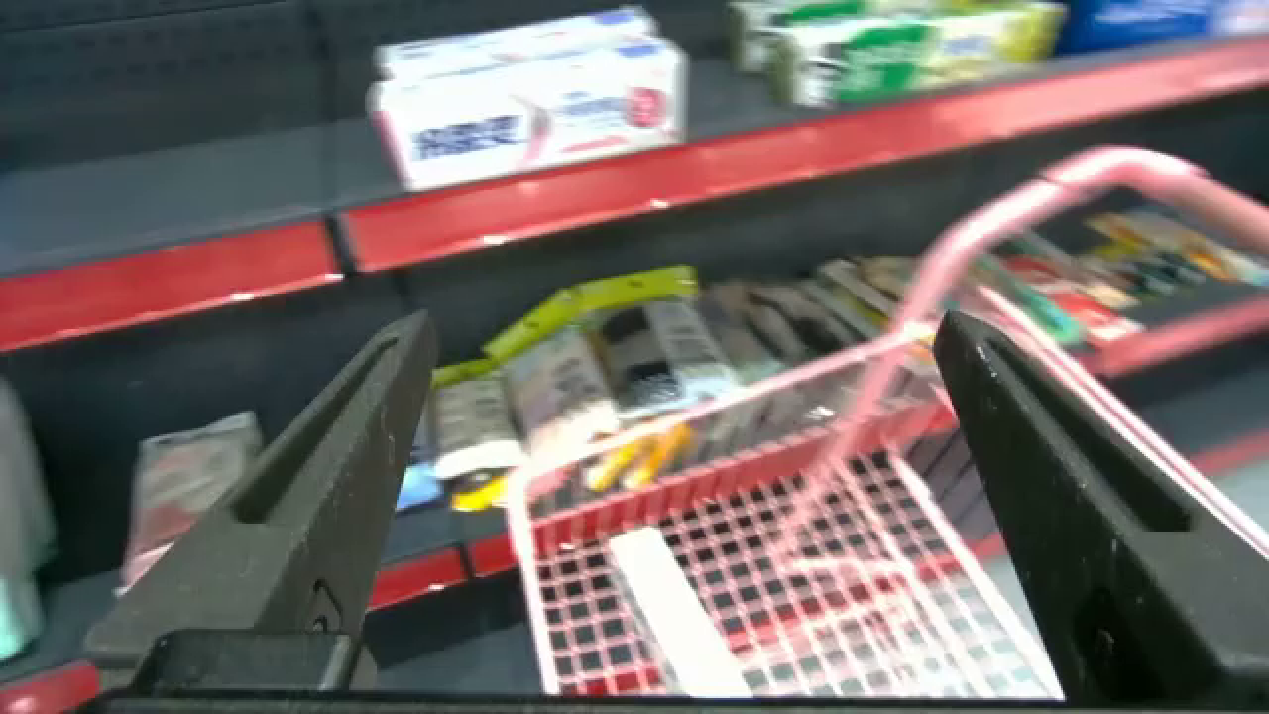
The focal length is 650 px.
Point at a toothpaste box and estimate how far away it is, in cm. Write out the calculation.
Pixel: (579, 106)
Opposite edges: (523, 62), (541, 167)
Apparent size = √((541 − 523)² + (167 − 62)²) = 107 px
Real size ≈ 6.4 cm
Distance = focal length × real size / apparent size = 650 × 6.4 / 107 = 38.9 cm
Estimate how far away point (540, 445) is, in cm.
68.5
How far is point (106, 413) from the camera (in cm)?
76.6
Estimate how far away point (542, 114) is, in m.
0.40
